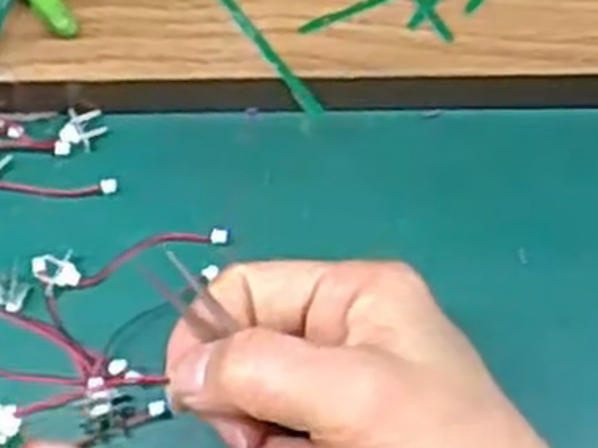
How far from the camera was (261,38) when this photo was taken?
0.39 meters

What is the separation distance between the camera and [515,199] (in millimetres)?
391

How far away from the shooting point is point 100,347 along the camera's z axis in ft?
1.25

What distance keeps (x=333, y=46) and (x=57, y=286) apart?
0.12m

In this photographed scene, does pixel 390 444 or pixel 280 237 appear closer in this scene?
pixel 390 444

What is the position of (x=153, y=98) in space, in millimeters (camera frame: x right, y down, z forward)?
(-51, -44, 413)

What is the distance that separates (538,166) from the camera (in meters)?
0.39

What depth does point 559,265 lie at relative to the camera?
0.38 metres

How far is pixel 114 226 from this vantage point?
39.4 cm

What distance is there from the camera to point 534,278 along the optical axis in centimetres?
38.3

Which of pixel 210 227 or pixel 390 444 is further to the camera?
pixel 210 227

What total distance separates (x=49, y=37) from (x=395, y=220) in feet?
0.43

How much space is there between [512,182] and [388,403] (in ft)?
0.46

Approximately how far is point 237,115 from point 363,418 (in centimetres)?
16.4

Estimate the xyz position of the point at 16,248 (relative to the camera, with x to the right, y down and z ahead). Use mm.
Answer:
(-94, 8, 394)

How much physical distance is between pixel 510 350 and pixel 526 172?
6.3cm

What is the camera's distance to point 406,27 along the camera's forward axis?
0.39m

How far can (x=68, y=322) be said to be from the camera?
1.264 feet

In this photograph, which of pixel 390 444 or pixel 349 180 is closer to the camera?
pixel 390 444

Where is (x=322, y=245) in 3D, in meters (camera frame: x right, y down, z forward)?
(0.008, 0.007, 0.395)
